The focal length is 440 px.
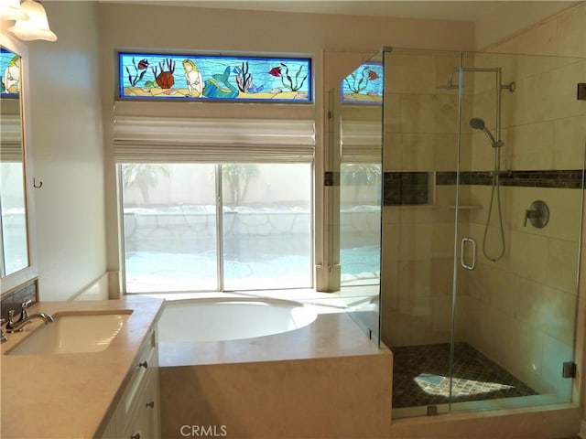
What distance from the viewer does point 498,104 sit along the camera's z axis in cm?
295

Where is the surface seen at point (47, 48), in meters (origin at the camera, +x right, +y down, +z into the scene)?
(-1.25, -0.87, 2.23)

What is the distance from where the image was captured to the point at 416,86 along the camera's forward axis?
298 centimetres

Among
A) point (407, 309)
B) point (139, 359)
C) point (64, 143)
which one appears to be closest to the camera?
point (139, 359)

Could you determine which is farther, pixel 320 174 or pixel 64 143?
pixel 320 174

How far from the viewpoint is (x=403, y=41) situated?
11.3 feet

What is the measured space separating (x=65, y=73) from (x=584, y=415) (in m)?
3.57

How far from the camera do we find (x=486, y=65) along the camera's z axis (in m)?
2.89

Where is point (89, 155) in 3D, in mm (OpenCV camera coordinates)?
(-1360, -425, 2928)

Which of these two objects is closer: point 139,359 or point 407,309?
point 139,359

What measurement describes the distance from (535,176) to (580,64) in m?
0.68

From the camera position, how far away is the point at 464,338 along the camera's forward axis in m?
3.04

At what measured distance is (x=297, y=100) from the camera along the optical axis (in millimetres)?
3449

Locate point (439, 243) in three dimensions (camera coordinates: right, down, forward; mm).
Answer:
(1043, 172, 3111)

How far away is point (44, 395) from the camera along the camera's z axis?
44.9 inches

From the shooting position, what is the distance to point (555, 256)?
8.76ft

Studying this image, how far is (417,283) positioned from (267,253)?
120 centimetres

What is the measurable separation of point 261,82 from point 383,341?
214 cm

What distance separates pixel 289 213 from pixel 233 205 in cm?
46

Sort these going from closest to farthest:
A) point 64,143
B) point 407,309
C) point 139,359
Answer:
point 139,359 → point 64,143 → point 407,309

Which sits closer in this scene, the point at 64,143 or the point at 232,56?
the point at 64,143

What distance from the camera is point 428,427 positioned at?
2.36 m

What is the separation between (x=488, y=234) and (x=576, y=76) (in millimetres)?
1094
